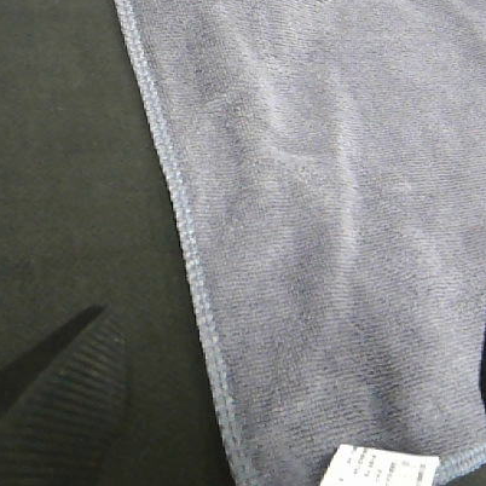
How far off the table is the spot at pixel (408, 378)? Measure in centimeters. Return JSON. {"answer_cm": 0.0}
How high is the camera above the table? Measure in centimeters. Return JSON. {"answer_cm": 16.9}
